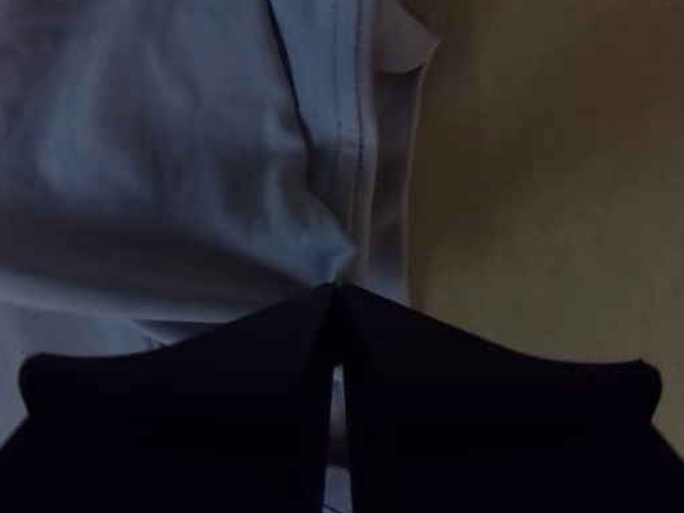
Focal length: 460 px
Which of the spot at pixel (x=652, y=245) and the spot at pixel (x=188, y=245) is at the front, depth-wise? Answer: spot at pixel (x=188, y=245)
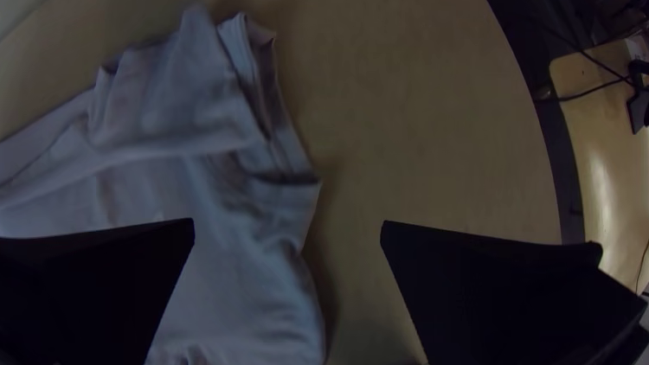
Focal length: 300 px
Which of the spot at pixel (x=415, y=15) and the spot at pixel (x=477, y=352) is at the front, depth-wise? Answer: spot at pixel (x=477, y=352)
